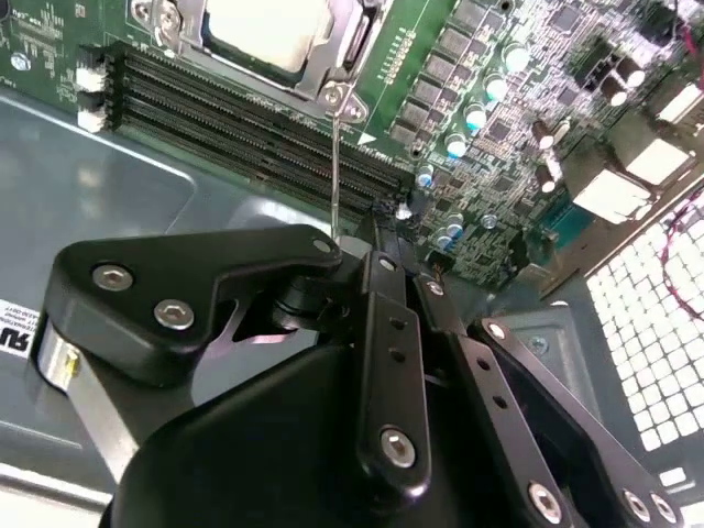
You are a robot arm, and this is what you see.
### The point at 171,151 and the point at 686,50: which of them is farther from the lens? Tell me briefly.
Farther: the point at 171,151

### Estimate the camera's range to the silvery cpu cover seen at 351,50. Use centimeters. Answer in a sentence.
That's 16.7 centimeters.

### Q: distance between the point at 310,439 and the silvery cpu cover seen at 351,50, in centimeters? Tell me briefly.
About 14.8 centimeters, straight-line.

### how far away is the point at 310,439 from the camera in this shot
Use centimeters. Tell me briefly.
Around 6.6 centimeters.

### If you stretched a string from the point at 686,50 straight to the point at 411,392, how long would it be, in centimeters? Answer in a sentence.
The distance is about 16.6 centimeters.

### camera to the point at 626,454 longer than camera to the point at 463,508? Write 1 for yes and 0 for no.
1

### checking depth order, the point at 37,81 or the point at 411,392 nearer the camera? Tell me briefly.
Closer: the point at 411,392

